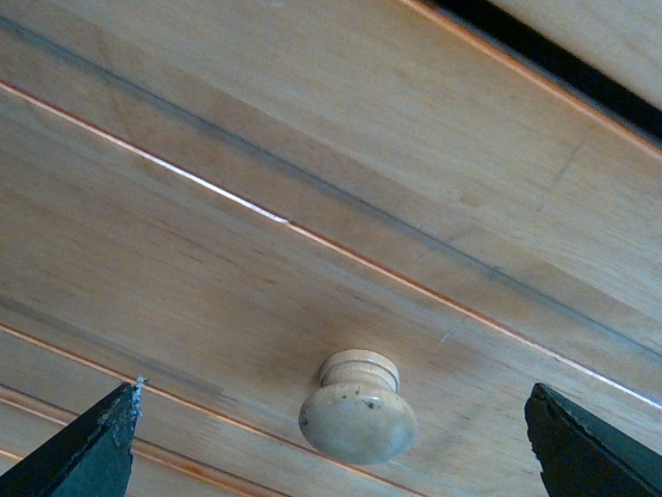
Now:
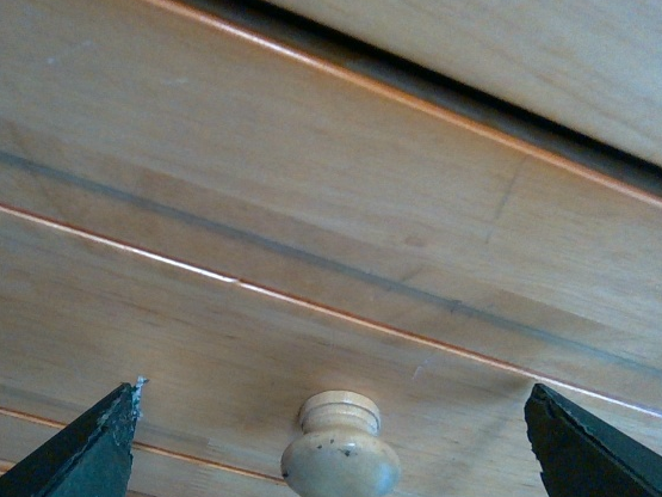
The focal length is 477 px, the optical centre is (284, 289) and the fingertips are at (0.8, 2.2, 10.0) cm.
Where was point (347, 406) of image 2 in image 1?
[371, 365]
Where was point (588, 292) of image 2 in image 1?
[626, 273]
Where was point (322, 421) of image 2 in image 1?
[345, 377]
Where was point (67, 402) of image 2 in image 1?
[89, 332]
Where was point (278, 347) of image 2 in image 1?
[313, 296]
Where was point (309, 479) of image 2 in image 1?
[328, 428]
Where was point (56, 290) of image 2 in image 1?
[105, 211]
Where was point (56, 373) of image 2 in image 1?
[86, 300]
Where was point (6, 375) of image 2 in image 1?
[35, 298]
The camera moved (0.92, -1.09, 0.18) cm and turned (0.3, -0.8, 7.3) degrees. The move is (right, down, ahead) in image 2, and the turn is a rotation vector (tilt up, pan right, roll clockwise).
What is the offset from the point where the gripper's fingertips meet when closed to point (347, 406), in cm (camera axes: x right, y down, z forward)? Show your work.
Same point in image 1: (371, 365)
Lens distortion: small
Corrected for the turn = (371, 365) rotated by (-0.3, 0.8, -7.3) degrees = (387, 356)
Disparity in y = 356 - 406 = -50 px
Pixels from centre = 356 - 289 = 67 px
Depth = (focal length × move down - pixels from centre × move ahead) / disparity = (477 × (-1.09) - 67 × 0.18) / (-50) = (-519.93 - 12.06) / (-50) = -531.99 / (-50) = 10.6 cm
Right of the camera = (x - centre x) × depth / focal length = (347 - 284) × 10.6 / 477 = 1.4 cm
Down from the camera = (y - centre y) × depth / focal length = (406 - 289) × 10.6 / 477 = 2.6 cm
From the fingertips = (right, down, depth) - fingertips = (1.4, 2.6, 10.6) - (0.8, 2.2, 10.0) = (0.6, 0.4, 0.6) cm
If I closed now, would that point be between the fingertips? yes
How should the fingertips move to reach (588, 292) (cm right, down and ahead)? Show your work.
Same point in image 1: (626, 273)
Lens distortion: small
Corrected for the turn = (626, 273) rotated by (-0.3, 0.8, -7.3) degrees = (631, 231)
Disparity in y = 231 - 292 = -61 px
Pixels from centre = 231 - 289 = -58 px
Depth = (focal length × move down - pixels from centre × move ahead) / disparity = (477 × (-1.09) - (-58) × 0.18) / (-61) = (-519.93 - (-10.44)) / (-61) = -509.49 / (-61) = 8.4 cm
Right of the camera = (x - centre x) × depth / focal length = (588 - 284) × 8.4 / 477 = 5.4 cm
Down from the camera = (y - centre y) × depth / focal length = (292 - 289) × 8.4 / 477 = 0.1 cm
From the fingertips = (right, down, depth) - fingertips = (5.4, 0.1, 8.4) - (0.8, 2.2, 10.0) = (4.6, -2.1, -1.6) cm
If I closed now, would that point be between the fingertips? no
